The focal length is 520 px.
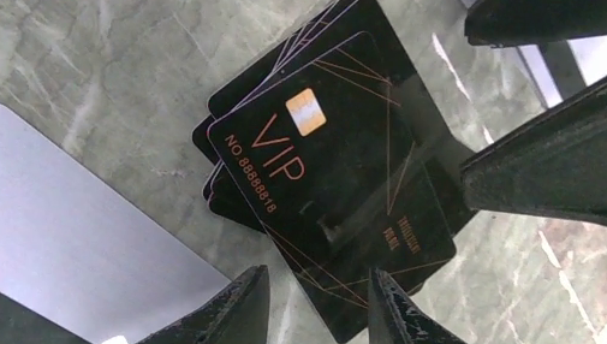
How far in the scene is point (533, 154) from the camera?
4.01 inches

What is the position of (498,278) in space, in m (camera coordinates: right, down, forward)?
(0.079, 0.043, 0.203)

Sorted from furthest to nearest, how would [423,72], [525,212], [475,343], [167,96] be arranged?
[475,343] > [423,72] > [167,96] > [525,212]

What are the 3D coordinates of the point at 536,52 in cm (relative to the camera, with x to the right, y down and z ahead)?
(8.1, -4.1, 17.9)

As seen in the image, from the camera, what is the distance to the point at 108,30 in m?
0.128

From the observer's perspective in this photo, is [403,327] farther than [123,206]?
No

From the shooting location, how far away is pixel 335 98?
149 millimetres

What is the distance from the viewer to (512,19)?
14.6 centimetres

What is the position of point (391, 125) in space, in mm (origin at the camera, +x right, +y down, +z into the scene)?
(27, -14, 159)

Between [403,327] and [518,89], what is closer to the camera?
[403,327]

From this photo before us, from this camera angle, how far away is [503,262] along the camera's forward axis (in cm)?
20.2

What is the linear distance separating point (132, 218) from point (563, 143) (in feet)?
0.344

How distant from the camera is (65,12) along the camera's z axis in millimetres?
124

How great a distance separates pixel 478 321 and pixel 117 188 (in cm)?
14.9

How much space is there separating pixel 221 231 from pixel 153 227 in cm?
1.9

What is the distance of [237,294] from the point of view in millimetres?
116

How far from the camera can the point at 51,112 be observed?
127mm

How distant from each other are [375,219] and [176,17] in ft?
0.268

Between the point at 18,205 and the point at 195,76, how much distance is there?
0.173ft

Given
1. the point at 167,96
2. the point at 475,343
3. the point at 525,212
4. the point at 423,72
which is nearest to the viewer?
the point at 525,212

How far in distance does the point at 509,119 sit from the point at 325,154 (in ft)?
0.256

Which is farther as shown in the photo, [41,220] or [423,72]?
[423,72]

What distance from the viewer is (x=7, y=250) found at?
0.128m
